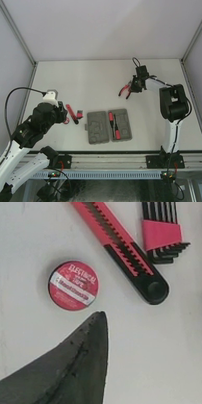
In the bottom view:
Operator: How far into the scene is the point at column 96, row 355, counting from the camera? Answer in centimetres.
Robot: 12.3 centimetres
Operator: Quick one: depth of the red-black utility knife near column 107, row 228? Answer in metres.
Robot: 0.356 metres
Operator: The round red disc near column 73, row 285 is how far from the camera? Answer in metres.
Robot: 0.353 metres
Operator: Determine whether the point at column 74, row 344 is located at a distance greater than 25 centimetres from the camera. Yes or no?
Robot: no
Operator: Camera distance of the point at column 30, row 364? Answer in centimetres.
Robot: 10.2 centimetres
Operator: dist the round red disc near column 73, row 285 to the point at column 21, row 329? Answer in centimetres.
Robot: 5.8 centimetres
